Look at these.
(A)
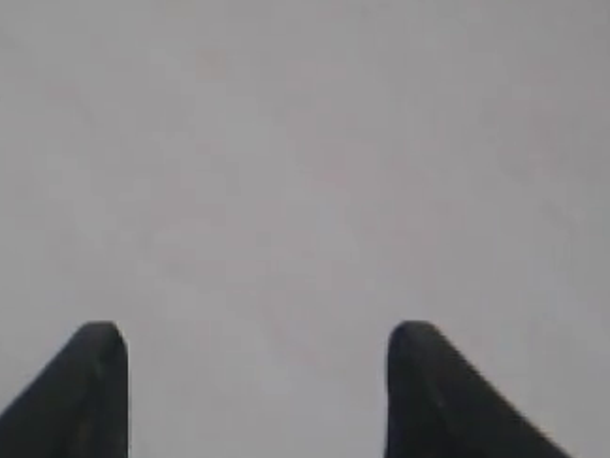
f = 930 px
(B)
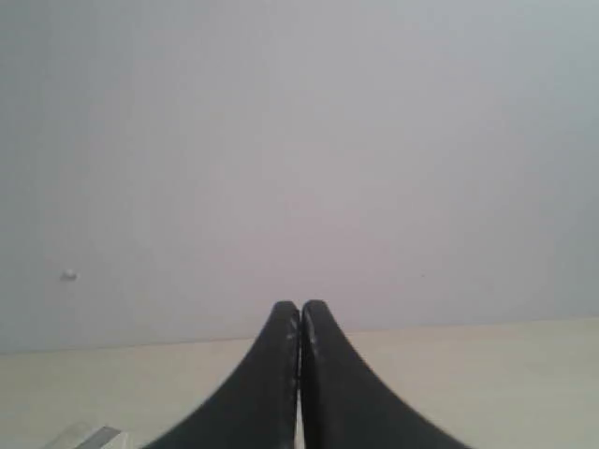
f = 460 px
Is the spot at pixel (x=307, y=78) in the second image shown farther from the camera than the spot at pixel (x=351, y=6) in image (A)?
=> yep
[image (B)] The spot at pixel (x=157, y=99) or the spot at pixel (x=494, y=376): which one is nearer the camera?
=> the spot at pixel (x=494, y=376)
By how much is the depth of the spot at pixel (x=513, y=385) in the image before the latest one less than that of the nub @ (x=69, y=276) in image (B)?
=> 0.428 m
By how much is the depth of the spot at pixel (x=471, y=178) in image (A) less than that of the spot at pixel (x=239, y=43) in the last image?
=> 0.330 m
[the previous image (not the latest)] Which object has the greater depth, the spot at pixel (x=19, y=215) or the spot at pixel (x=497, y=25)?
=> the spot at pixel (x=497, y=25)
